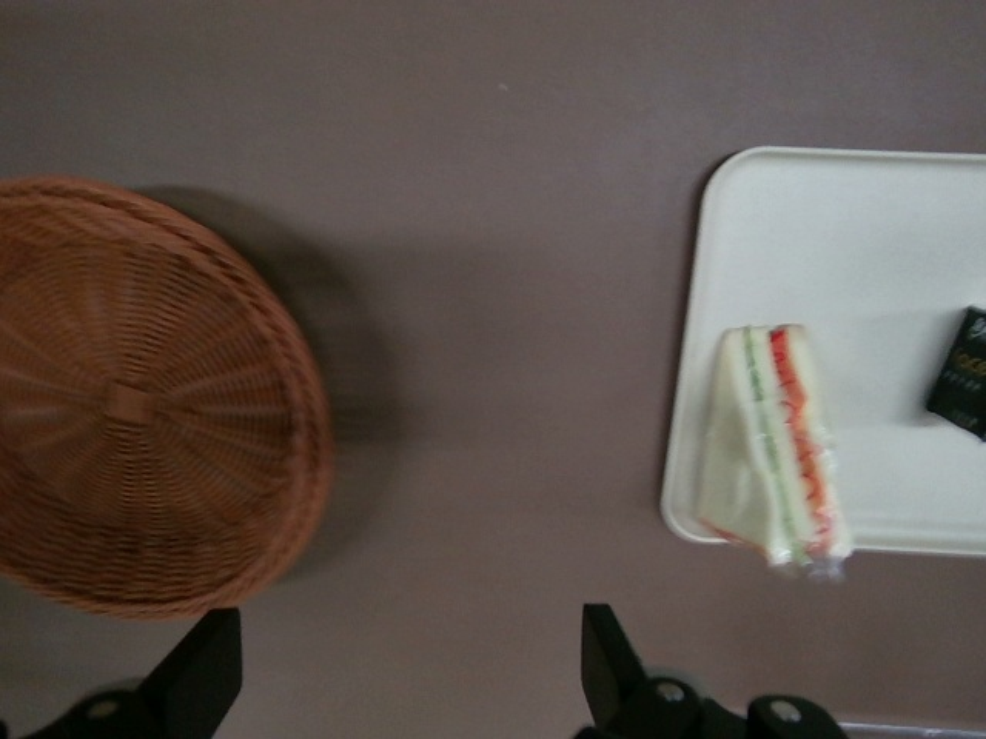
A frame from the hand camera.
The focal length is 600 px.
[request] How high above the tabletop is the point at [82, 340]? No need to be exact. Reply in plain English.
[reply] It's 15 mm up.
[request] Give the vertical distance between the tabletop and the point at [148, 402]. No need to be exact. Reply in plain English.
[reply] It's 16 mm up.
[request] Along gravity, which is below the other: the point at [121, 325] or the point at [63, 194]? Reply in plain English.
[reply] It's the point at [121, 325].
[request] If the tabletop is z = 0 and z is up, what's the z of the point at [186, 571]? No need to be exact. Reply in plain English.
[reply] It's 35 mm up.
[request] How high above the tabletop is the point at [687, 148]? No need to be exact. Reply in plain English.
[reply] Its height is 0 mm.
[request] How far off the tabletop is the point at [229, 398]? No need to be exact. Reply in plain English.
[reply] It's 17 mm up.
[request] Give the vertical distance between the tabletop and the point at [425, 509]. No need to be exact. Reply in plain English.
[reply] It's 0 mm up.
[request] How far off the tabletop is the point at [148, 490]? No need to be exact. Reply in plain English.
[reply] It's 16 mm up.
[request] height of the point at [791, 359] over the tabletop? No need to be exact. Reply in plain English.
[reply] Its height is 23 mm.
